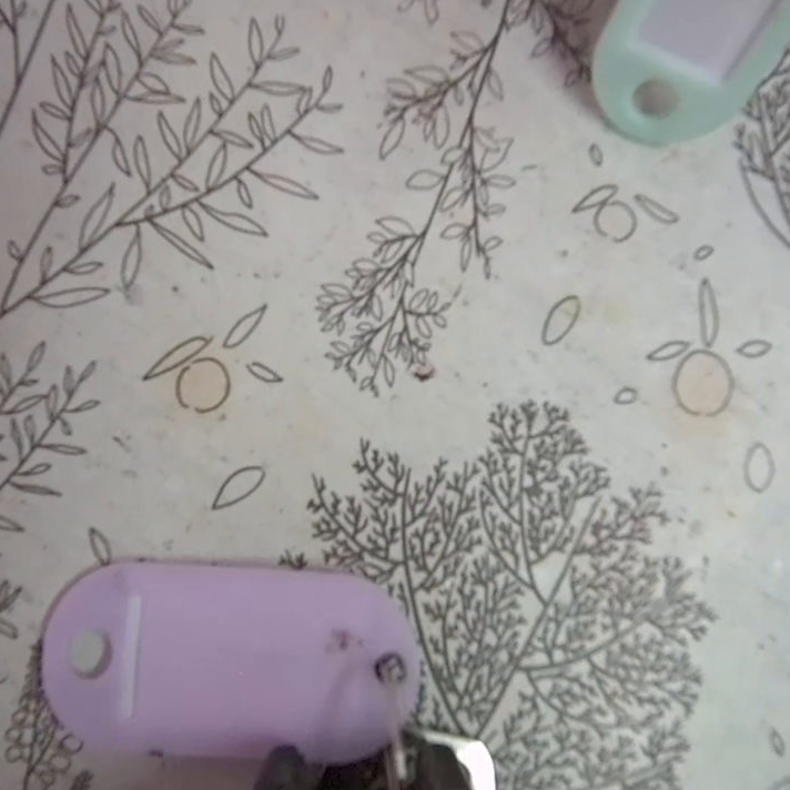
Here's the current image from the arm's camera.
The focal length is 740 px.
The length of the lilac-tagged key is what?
0.050 m
